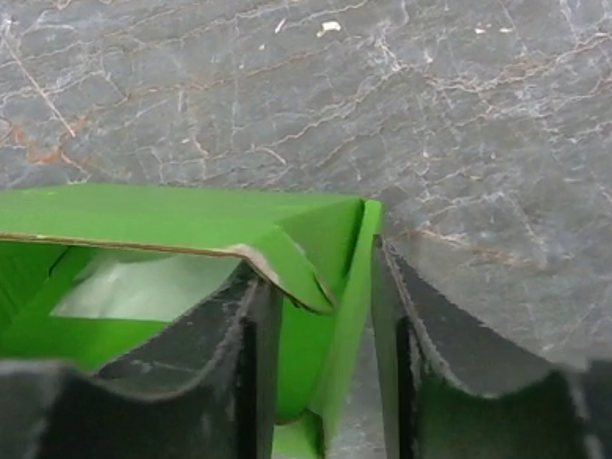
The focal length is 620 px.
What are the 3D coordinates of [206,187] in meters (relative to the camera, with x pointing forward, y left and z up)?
(0.249, 0.040, 0.017)

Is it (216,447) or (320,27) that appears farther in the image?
(320,27)

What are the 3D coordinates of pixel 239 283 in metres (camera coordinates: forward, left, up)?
(0.116, 0.012, -0.010)

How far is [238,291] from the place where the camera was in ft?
0.365

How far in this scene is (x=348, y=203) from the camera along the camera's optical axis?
0.679 feet

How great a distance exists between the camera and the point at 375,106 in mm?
249

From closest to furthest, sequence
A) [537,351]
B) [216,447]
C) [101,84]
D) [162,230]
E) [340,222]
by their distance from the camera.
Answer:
1. [216,447]
2. [162,230]
3. [340,222]
4. [537,351]
5. [101,84]

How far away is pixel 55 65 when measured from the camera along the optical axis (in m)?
0.285

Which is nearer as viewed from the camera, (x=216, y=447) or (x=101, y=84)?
(x=216, y=447)

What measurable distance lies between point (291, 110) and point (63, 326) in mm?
120

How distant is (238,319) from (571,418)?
66 mm

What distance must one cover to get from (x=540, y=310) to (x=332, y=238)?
0.284 feet

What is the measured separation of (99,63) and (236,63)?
66 millimetres

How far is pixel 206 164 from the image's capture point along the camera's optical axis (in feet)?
0.835

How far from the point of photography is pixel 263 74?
26.3 cm

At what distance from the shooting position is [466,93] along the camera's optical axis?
0.798 feet

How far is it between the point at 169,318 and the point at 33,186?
0.108 metres

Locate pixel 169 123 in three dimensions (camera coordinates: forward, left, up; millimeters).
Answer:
(264, 59, 46)

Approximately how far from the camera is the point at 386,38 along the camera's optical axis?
0.846ft

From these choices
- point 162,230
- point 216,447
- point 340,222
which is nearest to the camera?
point 216,447

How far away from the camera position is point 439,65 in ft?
0.819

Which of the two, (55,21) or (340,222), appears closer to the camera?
(340,222)

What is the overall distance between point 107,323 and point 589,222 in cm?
17.0
